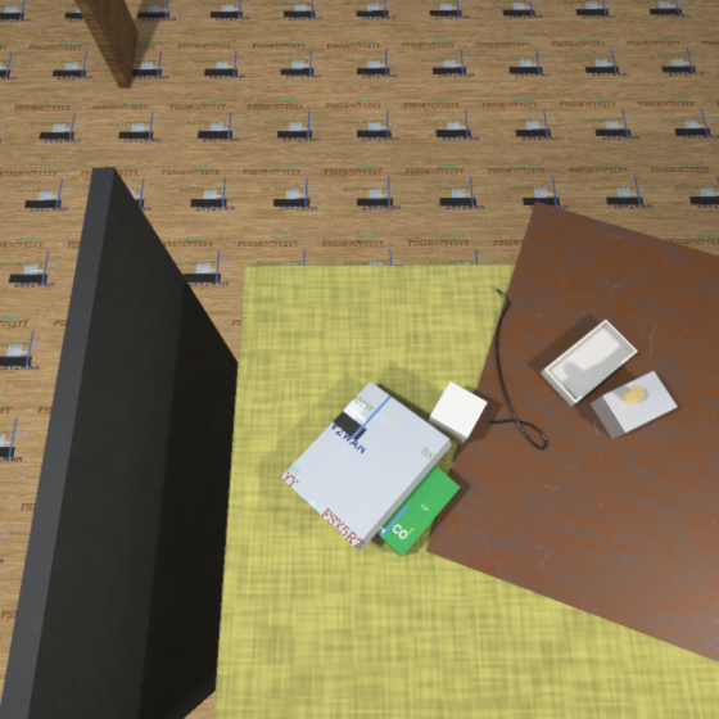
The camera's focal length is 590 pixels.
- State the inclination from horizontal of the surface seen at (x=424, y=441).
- 19°
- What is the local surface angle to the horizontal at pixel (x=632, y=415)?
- 0°
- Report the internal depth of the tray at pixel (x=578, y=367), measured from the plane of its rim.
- 0.4 in
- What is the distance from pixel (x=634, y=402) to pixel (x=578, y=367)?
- 2.9 in
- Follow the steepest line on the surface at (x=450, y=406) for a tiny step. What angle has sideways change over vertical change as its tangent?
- 90°
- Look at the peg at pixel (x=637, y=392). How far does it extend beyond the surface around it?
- 0.7 in
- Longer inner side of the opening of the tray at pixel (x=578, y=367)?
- 3.5 in
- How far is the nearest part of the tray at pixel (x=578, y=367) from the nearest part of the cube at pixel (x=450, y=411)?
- 3.3 in
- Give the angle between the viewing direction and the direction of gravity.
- 19°
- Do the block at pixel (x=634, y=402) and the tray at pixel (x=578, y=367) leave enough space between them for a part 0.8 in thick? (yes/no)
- No
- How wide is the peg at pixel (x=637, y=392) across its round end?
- 0.6 in
